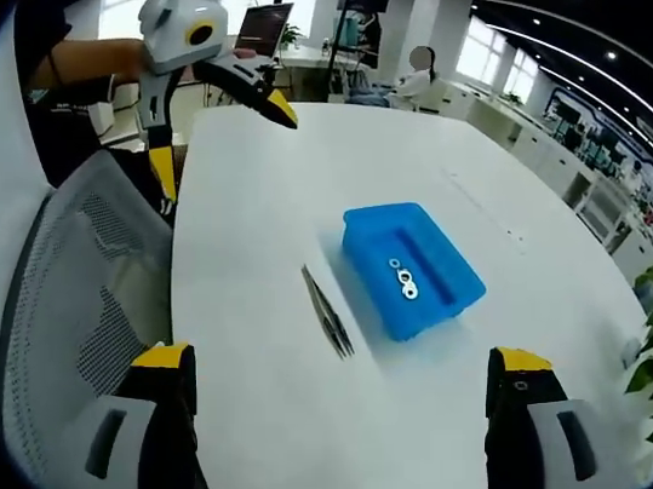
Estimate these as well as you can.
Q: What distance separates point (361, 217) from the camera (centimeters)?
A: About 32.8 cm from the camera.
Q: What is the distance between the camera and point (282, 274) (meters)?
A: The camera is 0.304 m from point (282, 274).
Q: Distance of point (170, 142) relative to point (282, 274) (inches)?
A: My estimate is 7.6 in.
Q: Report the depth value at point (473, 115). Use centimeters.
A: That's 240.6 cm.
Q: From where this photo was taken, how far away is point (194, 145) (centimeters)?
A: Around 48.8 cm.
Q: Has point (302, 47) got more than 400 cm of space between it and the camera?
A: nope
